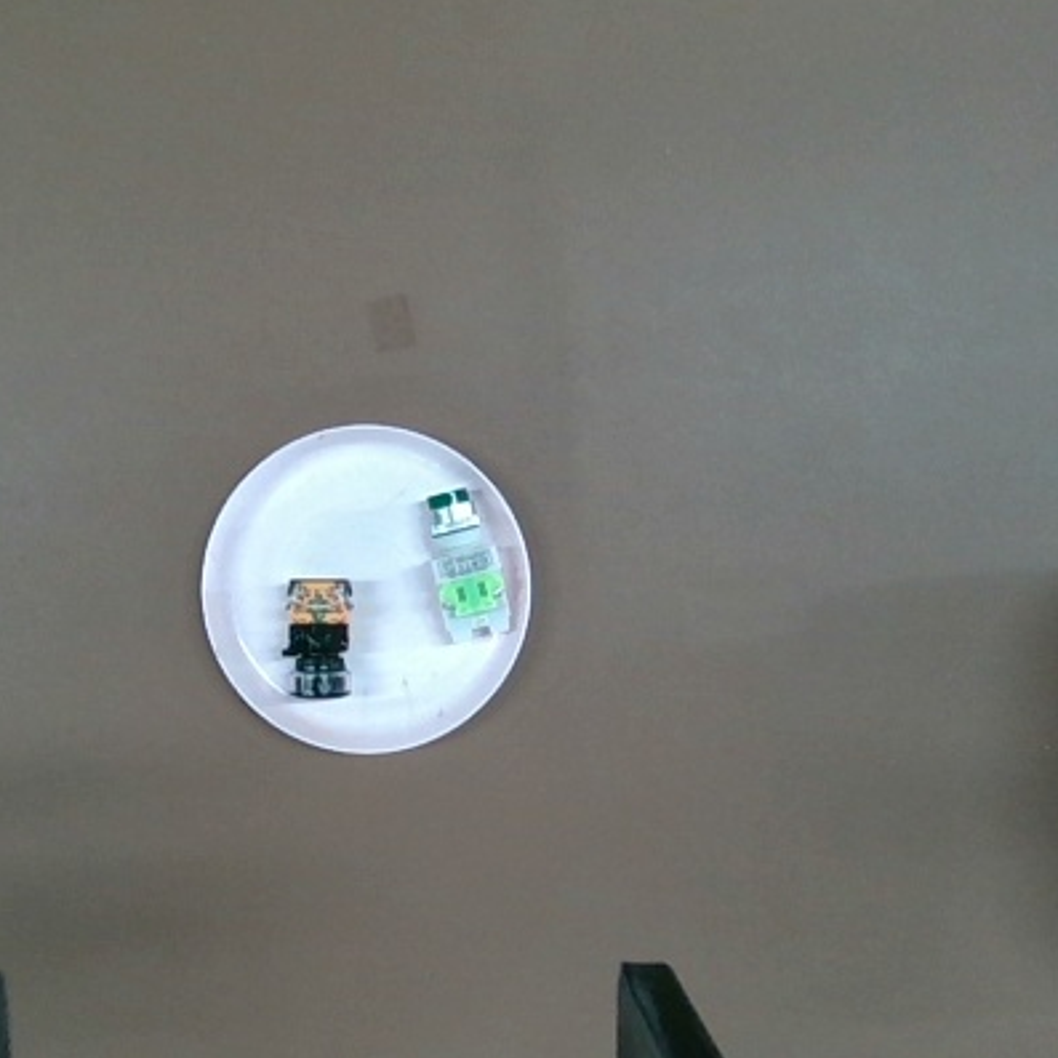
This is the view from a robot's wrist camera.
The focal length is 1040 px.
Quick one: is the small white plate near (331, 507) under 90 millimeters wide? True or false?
false
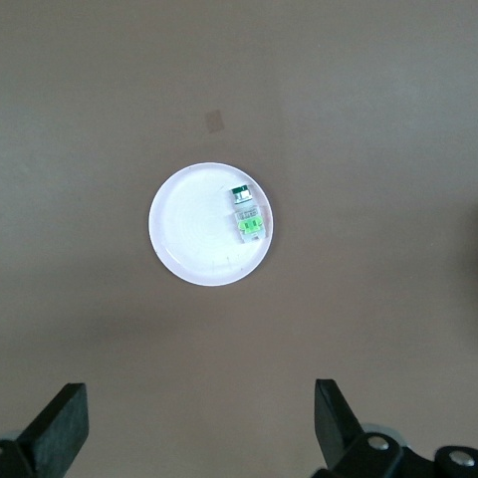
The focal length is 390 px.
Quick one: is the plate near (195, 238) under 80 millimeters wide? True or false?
false
